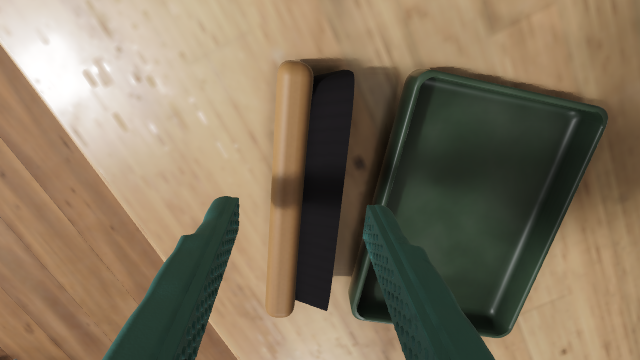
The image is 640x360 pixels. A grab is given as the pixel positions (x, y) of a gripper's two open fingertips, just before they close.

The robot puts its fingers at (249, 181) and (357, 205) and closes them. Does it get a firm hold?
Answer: Yes

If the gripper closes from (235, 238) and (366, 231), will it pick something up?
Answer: Yes

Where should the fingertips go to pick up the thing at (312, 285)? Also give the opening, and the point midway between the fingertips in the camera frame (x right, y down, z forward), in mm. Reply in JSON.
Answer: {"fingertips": [[255, 184], [354, 190]], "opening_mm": 61, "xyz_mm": [-9, 5, 221]}

